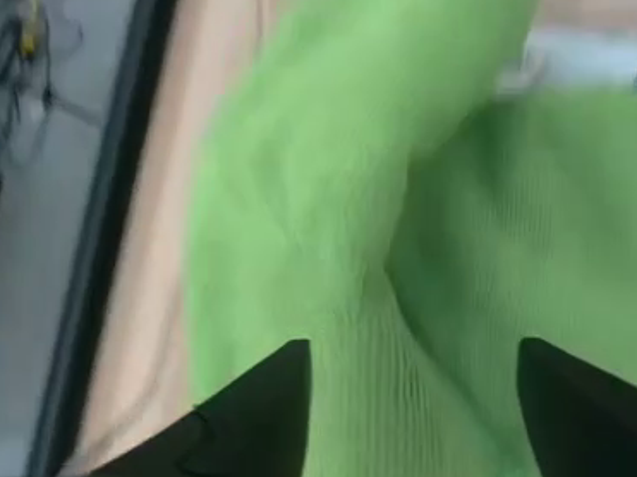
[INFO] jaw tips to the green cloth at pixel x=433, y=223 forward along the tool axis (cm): 7
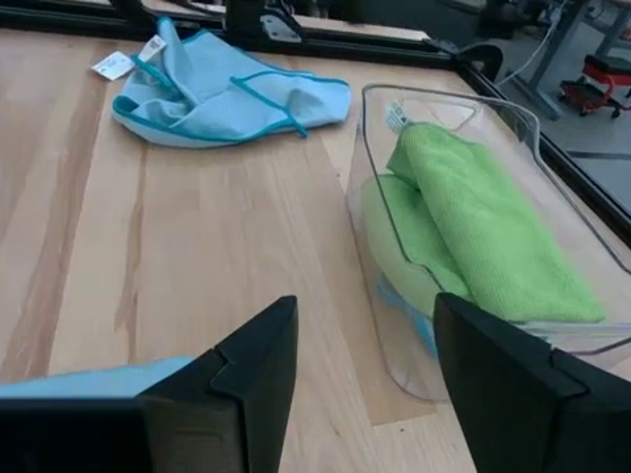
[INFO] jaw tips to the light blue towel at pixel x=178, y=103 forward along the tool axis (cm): 38
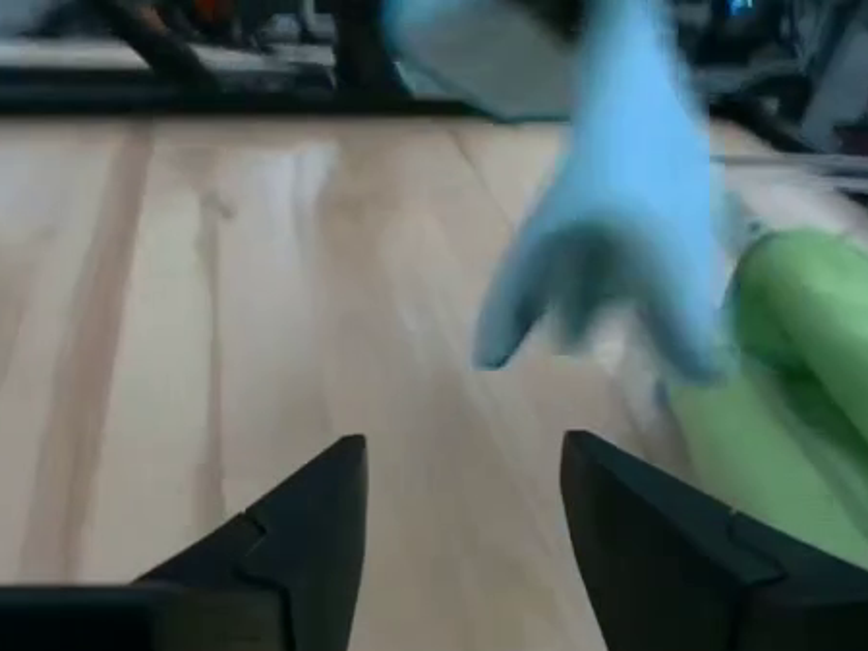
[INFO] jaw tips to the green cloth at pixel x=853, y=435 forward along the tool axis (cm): 10
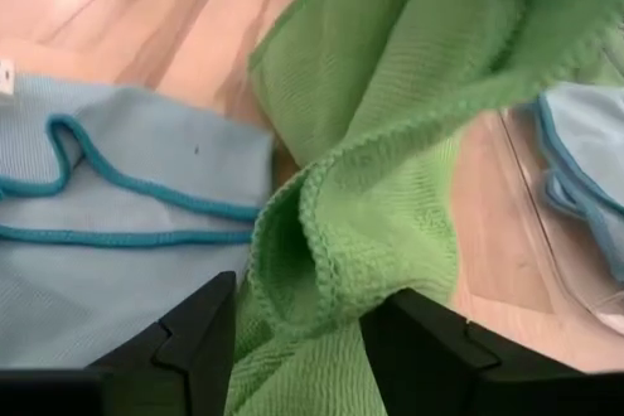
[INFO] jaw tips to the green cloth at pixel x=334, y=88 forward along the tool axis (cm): 7
